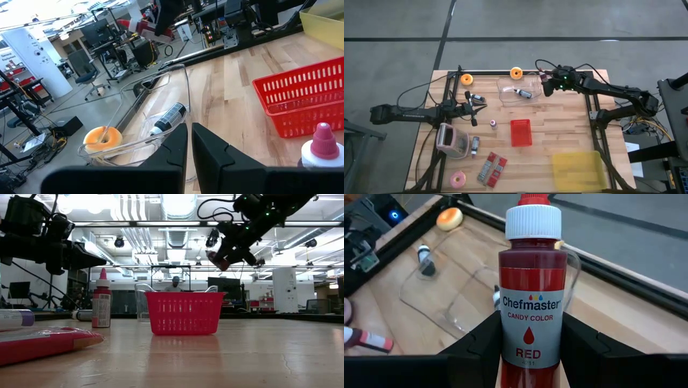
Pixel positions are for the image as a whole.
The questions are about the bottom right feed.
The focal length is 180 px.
Tell me how wide the small dark bottle seen at (426,260) is.
1. 2.0 in
2. 1.3 in
3. 0.8 in
4. 0.5 in
Answer: 2. 1.3 in
Estimate the camera's range to the red Chefmaster candy color bottle seen at (532,302).
1. 11.7 in
2. 6.1 in
3. 3.2 in
4. 1.7 in
Answer: 3. 3.2 in
